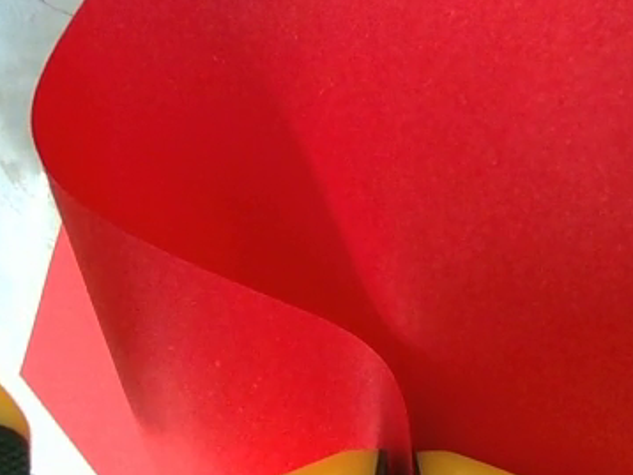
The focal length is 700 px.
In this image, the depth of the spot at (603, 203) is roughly 6.6 cm.
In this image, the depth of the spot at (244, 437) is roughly 11.4 cm.
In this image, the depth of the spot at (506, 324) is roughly 7.7 cm.
